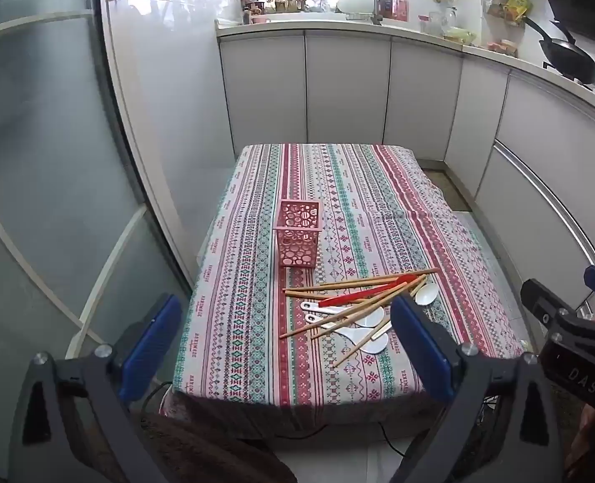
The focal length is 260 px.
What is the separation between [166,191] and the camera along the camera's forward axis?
1.417 ft

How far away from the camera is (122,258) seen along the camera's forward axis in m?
0.323

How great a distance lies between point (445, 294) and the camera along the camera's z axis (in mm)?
389

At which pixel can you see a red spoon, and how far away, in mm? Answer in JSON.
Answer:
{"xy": [363, 293], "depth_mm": 390}

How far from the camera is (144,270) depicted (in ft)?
1.280

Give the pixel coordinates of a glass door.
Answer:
[38,170]

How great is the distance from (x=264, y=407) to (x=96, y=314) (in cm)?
25.3

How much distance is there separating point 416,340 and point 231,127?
119.8 centimetres

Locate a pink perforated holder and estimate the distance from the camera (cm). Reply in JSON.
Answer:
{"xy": [298, 233], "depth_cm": 37.9}

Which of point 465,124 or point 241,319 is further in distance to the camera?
point 465,124

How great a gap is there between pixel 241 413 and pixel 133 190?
1.243 feet

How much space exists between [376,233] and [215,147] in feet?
2.400

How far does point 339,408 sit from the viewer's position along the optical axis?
287 mm

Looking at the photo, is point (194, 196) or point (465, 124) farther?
point (465, 124)

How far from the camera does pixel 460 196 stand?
117.8 cm

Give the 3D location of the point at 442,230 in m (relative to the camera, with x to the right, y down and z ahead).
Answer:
(0.320, -0.020, 0.501)

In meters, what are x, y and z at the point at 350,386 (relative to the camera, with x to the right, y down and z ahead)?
(0.070, 0.190, 0.291)

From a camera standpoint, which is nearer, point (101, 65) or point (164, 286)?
point (101, 65)

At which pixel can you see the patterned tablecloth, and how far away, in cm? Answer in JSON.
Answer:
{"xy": [380, 195], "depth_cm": 59.4}

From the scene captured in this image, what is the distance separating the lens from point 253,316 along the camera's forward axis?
36.8 cm

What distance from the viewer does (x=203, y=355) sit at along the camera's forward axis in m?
0.317
